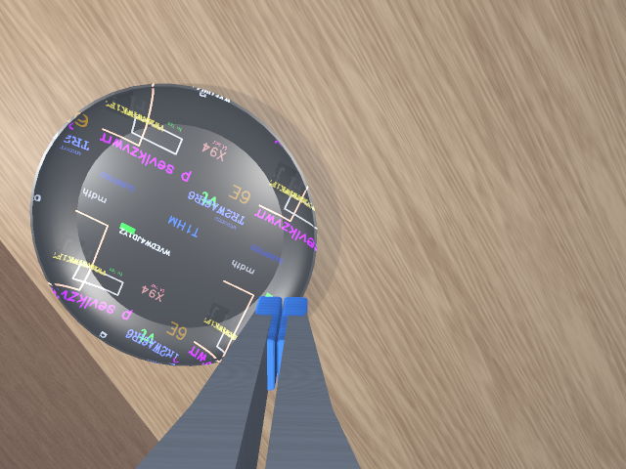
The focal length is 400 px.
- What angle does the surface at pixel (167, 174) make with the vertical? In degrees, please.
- 90°
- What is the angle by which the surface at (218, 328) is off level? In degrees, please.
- 20°
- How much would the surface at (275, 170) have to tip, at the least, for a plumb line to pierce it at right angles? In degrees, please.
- 23°
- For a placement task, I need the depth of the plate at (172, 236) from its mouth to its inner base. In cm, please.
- 1.9 cm
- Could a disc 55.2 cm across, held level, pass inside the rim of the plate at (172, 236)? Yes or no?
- No
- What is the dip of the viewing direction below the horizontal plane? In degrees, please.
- 77°
